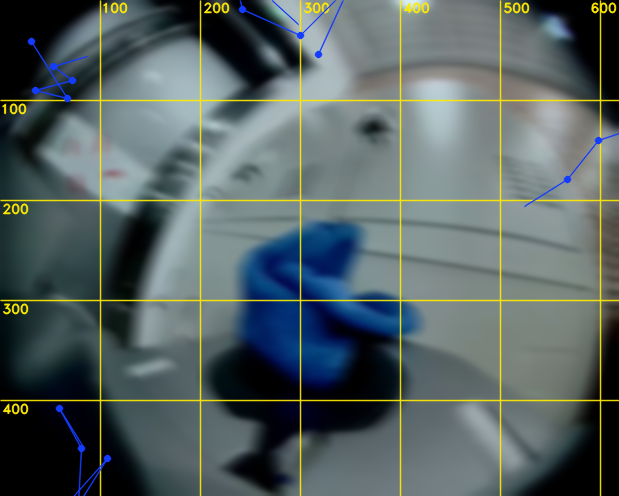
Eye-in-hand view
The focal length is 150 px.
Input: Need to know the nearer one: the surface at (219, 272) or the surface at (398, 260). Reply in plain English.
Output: The closer one is the surface at (398, 260).
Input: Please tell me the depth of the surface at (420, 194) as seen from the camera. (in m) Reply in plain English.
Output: Looks like 0.110 m.
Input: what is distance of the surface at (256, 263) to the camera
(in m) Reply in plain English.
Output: The depth is 0.070 m.
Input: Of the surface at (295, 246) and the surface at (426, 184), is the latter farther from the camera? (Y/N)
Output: Y.
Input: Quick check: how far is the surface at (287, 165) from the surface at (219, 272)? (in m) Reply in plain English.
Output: Best guess: 0.240 m.
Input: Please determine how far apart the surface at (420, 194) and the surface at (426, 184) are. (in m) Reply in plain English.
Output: Estimated: 0.014 m.
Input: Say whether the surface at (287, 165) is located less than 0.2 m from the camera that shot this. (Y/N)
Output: N.
